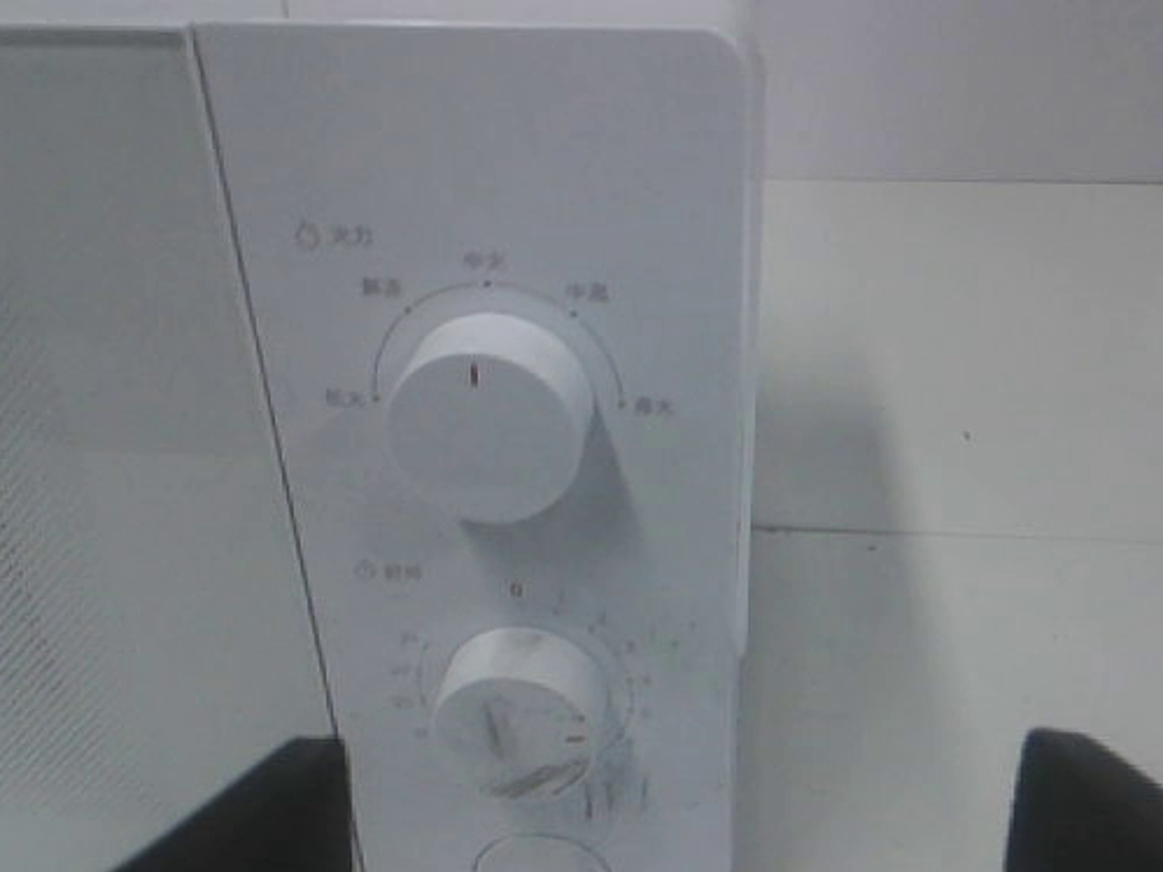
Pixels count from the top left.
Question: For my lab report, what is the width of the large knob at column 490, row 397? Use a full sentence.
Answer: The estimated width of the large knob at column 490, row 397 is 3.5 centimeters.

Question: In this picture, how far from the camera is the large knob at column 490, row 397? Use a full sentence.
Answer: From where the picture was taken, the large knob at column 490, row 397 is about 20.8 centimeters away.

